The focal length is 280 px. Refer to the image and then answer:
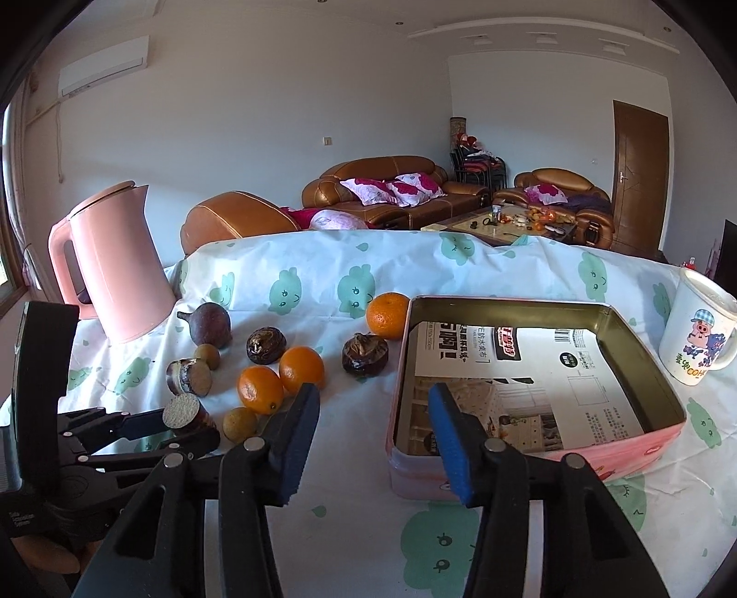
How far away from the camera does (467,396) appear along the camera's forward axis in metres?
0.20

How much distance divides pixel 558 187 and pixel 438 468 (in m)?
3.94

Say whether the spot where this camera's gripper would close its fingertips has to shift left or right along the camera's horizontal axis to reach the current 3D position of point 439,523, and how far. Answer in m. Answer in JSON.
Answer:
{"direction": "right", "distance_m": 0.035}

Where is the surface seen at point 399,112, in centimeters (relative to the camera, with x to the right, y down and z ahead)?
(35.3, -261.1, 290.6)

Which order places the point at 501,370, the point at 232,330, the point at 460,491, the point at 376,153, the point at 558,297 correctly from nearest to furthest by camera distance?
the point at 460,491 < the point at 501,370 < the point at 558,297 < the point at 232,330 < the point at 376,153

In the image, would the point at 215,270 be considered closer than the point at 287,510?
No

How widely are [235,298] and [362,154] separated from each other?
3.06m

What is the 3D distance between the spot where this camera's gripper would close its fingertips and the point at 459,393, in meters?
0.10

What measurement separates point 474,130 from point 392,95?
5.145 feet

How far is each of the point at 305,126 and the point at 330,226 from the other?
1.72 m

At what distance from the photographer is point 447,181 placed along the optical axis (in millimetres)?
3368

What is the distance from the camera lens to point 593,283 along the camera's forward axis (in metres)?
0.25

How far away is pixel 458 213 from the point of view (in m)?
2.74

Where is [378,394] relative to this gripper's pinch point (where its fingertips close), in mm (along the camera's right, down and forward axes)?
(4, 22, 79)

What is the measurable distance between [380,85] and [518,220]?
2438mm

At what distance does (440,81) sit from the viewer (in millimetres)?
3147

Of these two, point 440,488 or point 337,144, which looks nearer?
point 440,488

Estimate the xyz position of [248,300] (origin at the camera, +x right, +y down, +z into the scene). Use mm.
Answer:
(-158, -21, 339)

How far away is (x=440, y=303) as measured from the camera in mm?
235

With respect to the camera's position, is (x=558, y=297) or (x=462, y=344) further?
(x=558, y=297)

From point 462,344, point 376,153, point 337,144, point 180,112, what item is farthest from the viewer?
point 376,153

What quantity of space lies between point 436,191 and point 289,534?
125.77 inches

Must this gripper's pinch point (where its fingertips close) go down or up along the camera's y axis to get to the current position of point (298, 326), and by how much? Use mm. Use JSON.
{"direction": "up", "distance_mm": 26}

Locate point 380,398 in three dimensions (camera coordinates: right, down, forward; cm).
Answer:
(0.7, 6.1, 20.4)

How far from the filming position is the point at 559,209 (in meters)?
2.44

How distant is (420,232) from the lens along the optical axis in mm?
322

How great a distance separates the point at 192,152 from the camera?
1.64 m
